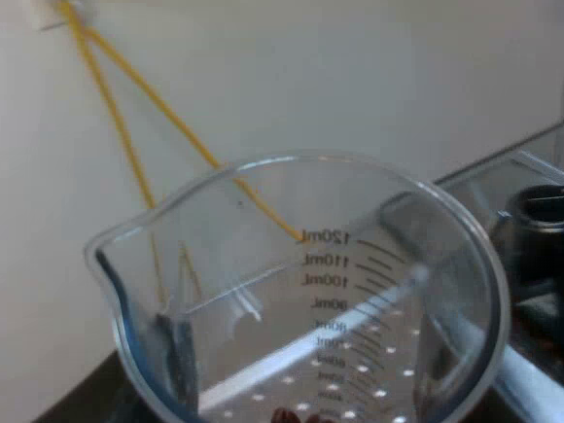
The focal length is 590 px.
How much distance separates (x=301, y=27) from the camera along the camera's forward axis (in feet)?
3.197

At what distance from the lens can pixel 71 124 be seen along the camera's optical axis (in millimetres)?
890

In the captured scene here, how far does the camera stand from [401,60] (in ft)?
3.325

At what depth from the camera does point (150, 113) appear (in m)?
0.972

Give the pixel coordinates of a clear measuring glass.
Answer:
(306,297)

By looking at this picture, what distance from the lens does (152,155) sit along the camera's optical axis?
3.200 ft

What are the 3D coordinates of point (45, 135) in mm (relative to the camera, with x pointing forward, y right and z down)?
(862, -339, -109)

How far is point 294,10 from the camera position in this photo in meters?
0.960

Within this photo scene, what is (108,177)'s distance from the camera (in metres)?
0.925

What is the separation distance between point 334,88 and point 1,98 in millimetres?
514

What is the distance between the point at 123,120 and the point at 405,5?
49.2 centimetres

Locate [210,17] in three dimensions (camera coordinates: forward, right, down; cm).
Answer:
(94.2, -11.2, -30.6)

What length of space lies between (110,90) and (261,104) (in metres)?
0.252

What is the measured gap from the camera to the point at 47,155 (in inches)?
33.94

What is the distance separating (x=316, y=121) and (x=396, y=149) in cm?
15.7
